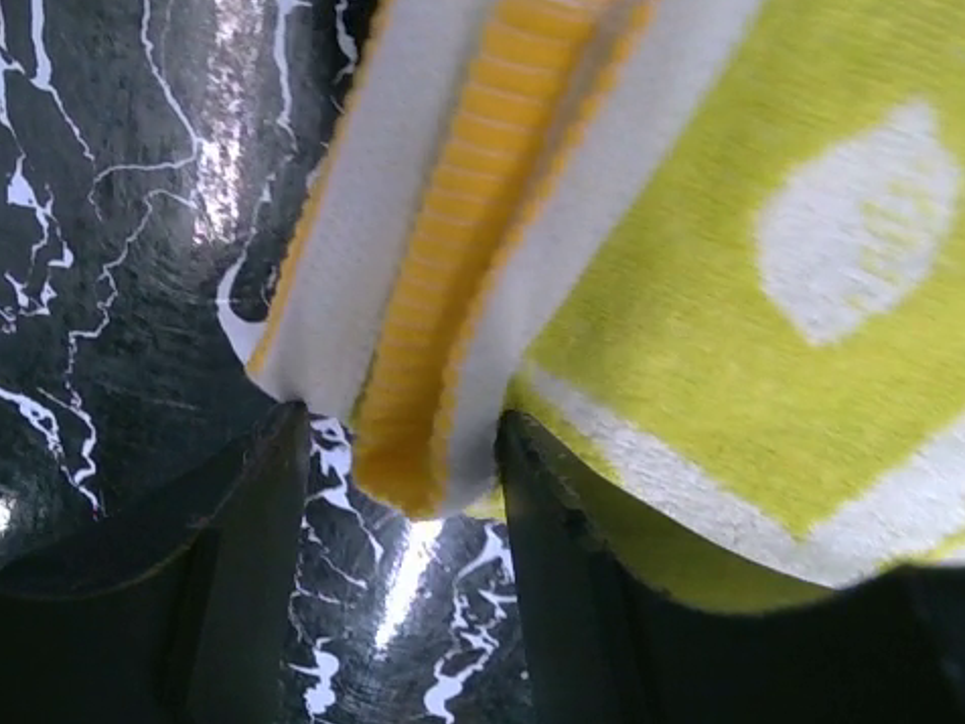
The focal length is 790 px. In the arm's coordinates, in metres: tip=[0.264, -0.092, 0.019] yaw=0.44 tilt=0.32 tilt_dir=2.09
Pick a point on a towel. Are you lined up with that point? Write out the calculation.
Towel: at (686, 185)
Where the gripper would land: (402, 432)
Offset right in the image ≈ 0.043 m
Offset up in the image ≈ 0.052 m
Image right, in the arm's axes = (cos(yaw), sin(yaw)) = (cos(0.44), sin(0.44)) = (0.905, 0.426)
Image up, in the arm's axes = (-sin(yaw), cos(yaw)) = (-0.426, 0.905)
Move = offset right × image right + offset up × image up = 0.043 × (0.905, 0.426) + 0.052 × (-0.426, 0.905) = (0.017, 0.065) m
New position = tip + move = (0.264, -0.092) + (0.017, 0.065) = (0.281, -0.027) m
Length of the move = √(0.017² + 0.065²) = 0.067 m
Lined up (within 0.02 m)? 0.067 ≥ 0.02, so no
